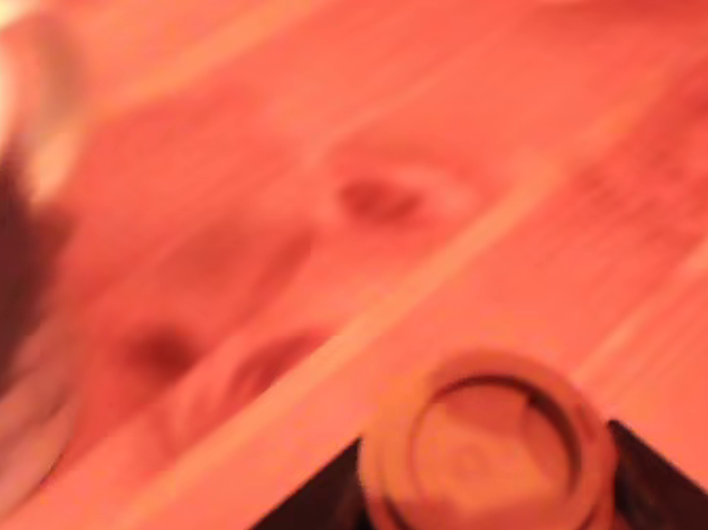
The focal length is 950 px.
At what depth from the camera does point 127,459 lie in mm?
215

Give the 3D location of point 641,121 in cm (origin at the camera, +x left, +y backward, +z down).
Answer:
(-8.5, -27.4, -4.3)

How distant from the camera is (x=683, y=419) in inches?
8.65

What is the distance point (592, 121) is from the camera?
274 millimetres

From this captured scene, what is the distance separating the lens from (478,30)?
0.296 metres

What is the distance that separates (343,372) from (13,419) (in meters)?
0.071

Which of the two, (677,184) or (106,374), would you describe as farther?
(677,184)

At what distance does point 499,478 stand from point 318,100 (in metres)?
0.186

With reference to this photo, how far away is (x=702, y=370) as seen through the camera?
0.745 ft

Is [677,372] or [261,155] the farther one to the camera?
[261,155]

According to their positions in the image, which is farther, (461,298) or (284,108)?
(284,108)

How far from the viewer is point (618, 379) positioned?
8.89 inches

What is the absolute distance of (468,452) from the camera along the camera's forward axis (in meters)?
0.110

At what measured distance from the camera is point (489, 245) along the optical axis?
0.814ft

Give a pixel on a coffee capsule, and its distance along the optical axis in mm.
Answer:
(487, 484), 108 mm

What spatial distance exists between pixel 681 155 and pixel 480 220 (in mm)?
65

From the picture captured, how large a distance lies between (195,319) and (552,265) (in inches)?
3.58

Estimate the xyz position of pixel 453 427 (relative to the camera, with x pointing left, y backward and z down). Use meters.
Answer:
(-0.012, -0.113, 0.019)
